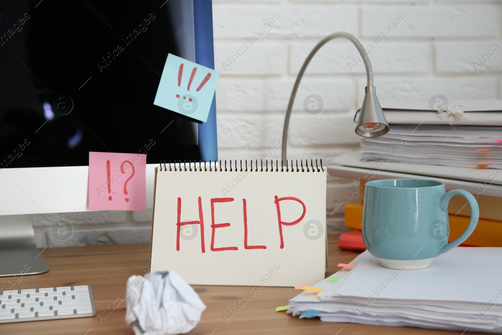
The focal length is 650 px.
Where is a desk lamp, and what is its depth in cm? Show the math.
Pixel: (369, 103)
Opposite edges: (307, 56), (385, 133)
Apparent span = sqrt((385 - 307)^2 + (133 - 56)^2) = 110 px
Physical span: about 13.9 cm
Depth = focal length * physical span / apparent span = 650 * 13.9 / 110 = 82.1 cm
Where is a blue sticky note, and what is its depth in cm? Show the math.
Pixel: (187, 88)
Opposite edges: (164, 65), (209, 110)
Apparent span = sqrt((209 - 164)^2 + (110 - 65)^2) = 64 px
Physical span: about 8.7 cm
Depth = focal length * physical span / apparent span = 650 * 8.7 / 64 = 88.4 cm
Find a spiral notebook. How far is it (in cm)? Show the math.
Pixel: (240, 222)
Opposite edges: (152, 219), (324, 225)
Apparent span = sqrt((324 - 152)^2 + (225 - 219)^2) = 172 px
Physical span: about 21.4 cm
Depth = focal length * physical span / apparent span = 650 * 21.4 / 172 = 80.9 cm
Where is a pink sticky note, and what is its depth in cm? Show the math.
Pixel: (117, 181)
Opposite edges: (89, 152), (145, 209)
Apparent span = sqrt((145 - 89)^2 + (209 - 152)^2) = 80 px
Physical span: about 10.7 cm
Depth = focal length * physical span / apparent span = 650 * 10.7 / 80 = 86.9 cm
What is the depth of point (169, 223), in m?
0.812
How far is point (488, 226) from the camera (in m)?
0.869
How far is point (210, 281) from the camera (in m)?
0.799
